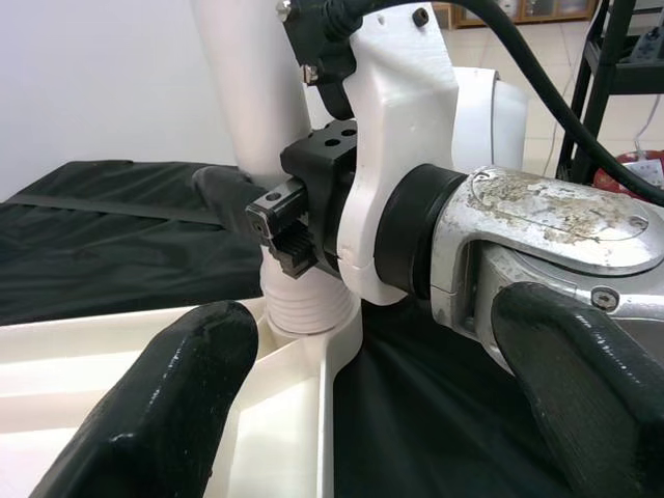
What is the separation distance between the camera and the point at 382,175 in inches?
5.56

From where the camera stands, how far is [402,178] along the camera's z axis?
0.15 m

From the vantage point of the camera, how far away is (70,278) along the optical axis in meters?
0.34

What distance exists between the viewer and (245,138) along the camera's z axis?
0.19 m

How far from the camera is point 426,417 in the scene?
8.38 inches

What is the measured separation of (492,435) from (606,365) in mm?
157

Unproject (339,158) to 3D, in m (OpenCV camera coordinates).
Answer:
(0.002, -0.033, 0.152)

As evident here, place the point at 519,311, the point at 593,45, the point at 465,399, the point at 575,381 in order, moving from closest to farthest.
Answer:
the point at 575,381, the point at 519,311, the point at 465,399, the point at 593,45

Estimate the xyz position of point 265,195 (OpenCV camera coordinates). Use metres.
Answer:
(-0.027, -0.021, 0.167)

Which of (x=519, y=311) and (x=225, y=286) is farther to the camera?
(x=225, y=286)

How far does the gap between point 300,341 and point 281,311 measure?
0.063 ft

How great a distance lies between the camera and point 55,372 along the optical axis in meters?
0.25

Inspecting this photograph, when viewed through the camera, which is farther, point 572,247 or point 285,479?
point 285,479

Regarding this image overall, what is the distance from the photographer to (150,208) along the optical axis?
41.4 cm

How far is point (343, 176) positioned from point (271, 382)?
4.68 inches

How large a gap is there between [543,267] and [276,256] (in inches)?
4.02

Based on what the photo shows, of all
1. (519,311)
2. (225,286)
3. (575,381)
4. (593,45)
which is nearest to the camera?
(575,381)

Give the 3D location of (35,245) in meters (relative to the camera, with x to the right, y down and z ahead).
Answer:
(-0.274, -0.004, 0.388)

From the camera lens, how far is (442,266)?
136 millimetres

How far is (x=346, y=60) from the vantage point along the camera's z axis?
131 mm

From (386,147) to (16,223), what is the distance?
0.45m

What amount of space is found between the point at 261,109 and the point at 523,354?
0.461ft

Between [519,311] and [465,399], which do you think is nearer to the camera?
[519,311]
